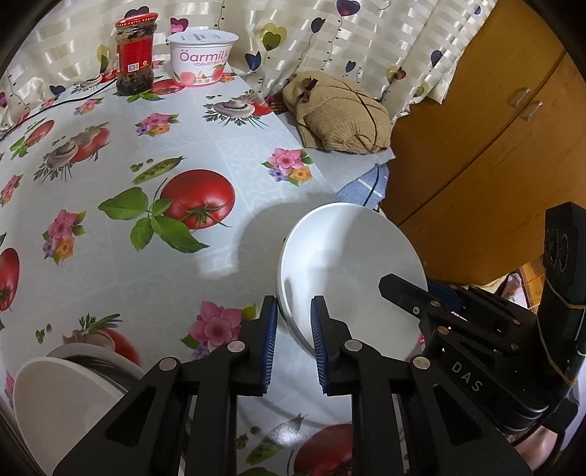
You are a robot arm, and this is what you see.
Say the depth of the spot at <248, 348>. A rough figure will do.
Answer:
3 inches
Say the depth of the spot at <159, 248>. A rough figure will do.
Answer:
6 inches
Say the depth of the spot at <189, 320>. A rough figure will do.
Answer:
5 inches
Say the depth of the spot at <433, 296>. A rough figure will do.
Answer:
5 inches
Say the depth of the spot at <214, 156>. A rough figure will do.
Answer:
8 inches
